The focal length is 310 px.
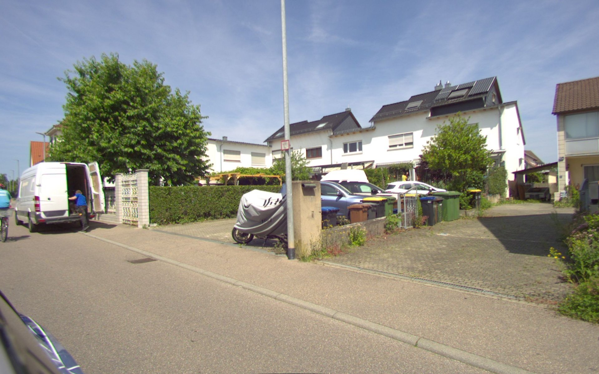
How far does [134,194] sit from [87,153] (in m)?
3.70

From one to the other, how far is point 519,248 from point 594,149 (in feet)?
58.4

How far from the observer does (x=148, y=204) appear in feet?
40.8

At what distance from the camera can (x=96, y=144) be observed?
1498 centimetres

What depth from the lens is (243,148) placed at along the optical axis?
37.8 metres

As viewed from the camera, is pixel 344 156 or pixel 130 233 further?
pixel 344 156

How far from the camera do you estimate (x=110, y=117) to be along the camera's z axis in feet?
46.7

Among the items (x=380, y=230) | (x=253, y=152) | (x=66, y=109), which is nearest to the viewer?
(x=380, y=230)

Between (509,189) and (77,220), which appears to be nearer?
(77,220)

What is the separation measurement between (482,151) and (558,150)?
38.1 feet

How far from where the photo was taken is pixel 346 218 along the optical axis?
8.14 m

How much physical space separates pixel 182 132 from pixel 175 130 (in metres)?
0.39

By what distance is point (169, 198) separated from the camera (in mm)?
12988

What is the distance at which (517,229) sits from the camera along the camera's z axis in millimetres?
8748

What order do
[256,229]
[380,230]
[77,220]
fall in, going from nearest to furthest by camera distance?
[256,229] < [380,230] < [77,220]

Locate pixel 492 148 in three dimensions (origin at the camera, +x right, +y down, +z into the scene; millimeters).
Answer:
(7857, -1434, 12356)

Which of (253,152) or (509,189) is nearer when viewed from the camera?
(509,189)

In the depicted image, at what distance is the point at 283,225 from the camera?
7.38 metres

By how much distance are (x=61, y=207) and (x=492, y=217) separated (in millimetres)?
16591

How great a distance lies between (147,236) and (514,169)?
27.3 meters

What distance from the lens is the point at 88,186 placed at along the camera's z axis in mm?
12759

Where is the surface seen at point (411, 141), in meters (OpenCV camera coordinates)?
(10.47, -3.86, 27.86)

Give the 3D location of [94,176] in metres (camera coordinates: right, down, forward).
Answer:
(-7.94, -0.35, 12.31)
